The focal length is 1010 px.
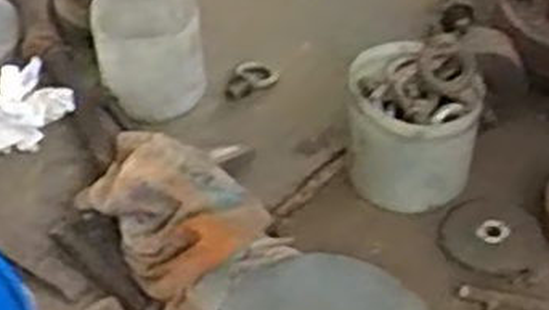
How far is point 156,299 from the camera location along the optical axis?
78.9 cm

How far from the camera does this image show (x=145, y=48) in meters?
0.874

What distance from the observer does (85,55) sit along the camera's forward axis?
1006 mm

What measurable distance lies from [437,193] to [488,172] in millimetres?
87

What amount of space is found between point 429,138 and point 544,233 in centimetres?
13.0

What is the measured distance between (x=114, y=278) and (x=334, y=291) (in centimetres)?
17.6

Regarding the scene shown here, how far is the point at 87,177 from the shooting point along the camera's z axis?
2.959 ft

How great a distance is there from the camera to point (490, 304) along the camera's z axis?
2.664 feet

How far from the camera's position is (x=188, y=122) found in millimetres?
1004

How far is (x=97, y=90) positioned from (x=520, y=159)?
40.2 centimetres

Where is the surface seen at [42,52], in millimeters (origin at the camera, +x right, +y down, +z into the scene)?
(-232, -103, 1006)

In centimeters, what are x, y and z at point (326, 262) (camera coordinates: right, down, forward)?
(4.1, 8.5, 79.8)

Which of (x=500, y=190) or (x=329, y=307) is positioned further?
(x=500, y=190)

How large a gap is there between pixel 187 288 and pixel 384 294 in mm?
152

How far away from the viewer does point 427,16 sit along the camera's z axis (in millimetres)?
1058

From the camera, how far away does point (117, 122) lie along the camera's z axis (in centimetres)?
92.7

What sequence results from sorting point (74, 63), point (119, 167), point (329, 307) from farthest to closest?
point (74, 63) → point (119, 167) → point (329, 307)

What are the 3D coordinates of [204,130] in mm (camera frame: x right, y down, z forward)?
(-69, -24, 996)

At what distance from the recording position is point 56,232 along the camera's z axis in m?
0.860

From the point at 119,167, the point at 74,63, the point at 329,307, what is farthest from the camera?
the point at 74,63

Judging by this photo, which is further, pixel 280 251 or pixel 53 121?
pixel 53 121

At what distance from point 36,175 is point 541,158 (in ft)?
1.528

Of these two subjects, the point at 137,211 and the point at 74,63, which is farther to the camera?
the point at 74,63
